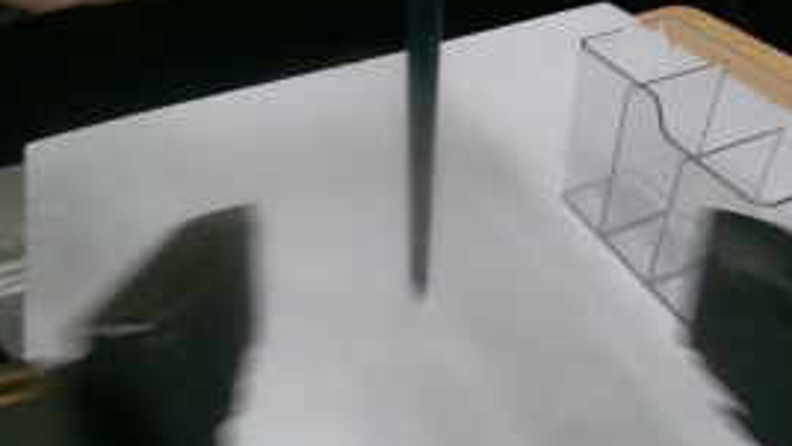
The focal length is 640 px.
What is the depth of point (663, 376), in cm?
29.2
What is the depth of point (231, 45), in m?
1.215
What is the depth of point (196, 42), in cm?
119.6
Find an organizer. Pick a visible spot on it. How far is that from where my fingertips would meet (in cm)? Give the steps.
Where the fingertips would meet: pixel (460, 258), depth ≈ 11.2 cm
Organizer: pixel (695, 98), depth ≈ 31.8 cm
Ahead = object depth - fingertip depth = 31.8 - 11.2 = 20.6 cm
Right of the fingertips ≈ 13.3 cm
Down from the fingertips ≈ -6.7 cm
Straight-line distance = √(ahead² + right² + down²) = √(20.6² + 13.3² + (-6.7)²) = 25.4 cm
